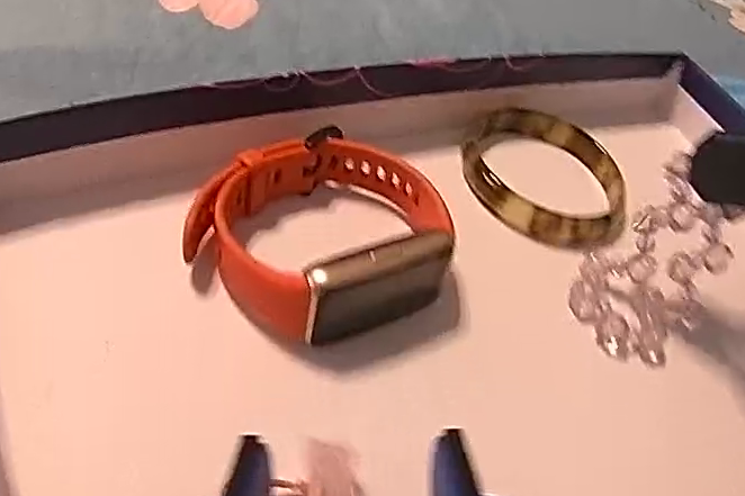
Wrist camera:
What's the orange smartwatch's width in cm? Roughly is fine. 7 centimetres.
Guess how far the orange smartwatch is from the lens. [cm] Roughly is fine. 17 centimetres.
